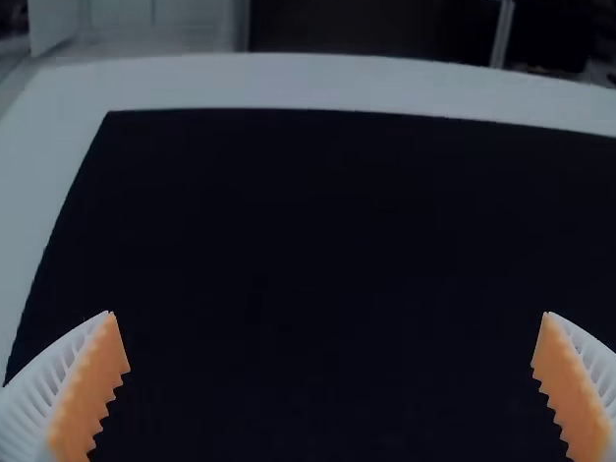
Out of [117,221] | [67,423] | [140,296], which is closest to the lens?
[67,423]

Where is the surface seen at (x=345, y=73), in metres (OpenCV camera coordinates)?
(0.061, -0.267, 0.882)

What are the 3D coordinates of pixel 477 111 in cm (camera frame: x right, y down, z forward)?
(26.9, -19.2, 81.1)

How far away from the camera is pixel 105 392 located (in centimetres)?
10.9

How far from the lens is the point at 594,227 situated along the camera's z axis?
0.57 meters

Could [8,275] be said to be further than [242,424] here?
Yes

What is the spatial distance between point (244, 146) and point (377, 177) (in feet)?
0.54

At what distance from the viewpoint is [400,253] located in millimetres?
517

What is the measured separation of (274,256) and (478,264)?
198 mm

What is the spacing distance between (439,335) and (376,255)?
0.11 meters

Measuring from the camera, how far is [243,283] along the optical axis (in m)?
0.47

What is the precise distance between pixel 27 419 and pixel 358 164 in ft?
1.89

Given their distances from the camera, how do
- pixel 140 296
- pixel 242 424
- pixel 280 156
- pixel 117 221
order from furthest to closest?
1. pixel 280 156
2. pixel 117 221
3. pixel 140 296
4. pixel 242 424

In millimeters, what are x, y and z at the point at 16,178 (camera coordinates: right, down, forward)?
(-374, -68, 586)

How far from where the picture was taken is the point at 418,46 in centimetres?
144.6

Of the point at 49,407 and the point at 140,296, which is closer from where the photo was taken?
the point at 49,407

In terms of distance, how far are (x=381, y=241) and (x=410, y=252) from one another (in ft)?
0.10

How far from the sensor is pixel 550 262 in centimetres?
51.9

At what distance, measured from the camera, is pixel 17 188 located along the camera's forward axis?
56.9 cm

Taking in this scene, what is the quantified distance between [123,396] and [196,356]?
0.229 ft

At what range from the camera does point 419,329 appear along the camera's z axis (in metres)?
0.44

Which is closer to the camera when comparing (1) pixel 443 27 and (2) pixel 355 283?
(2) pixel 355 283

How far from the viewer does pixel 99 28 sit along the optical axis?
10.158ft
